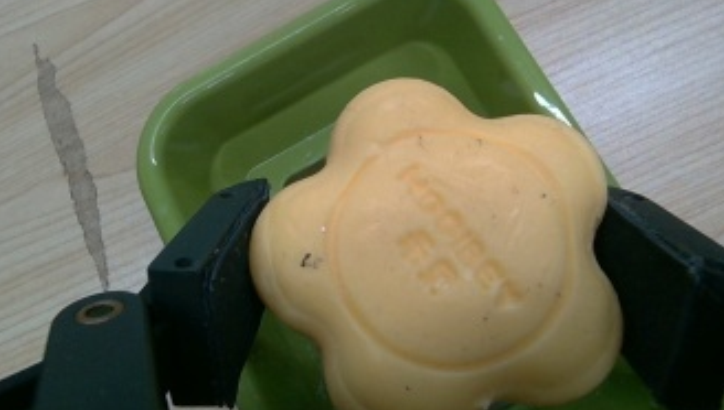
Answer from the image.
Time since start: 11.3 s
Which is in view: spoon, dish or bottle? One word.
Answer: Dish
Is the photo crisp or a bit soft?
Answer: The photo is a bit soft and grainy.
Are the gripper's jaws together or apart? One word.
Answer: Apart
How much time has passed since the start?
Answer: 11.3 seconds
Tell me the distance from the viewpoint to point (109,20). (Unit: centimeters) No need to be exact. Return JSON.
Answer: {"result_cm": 16}
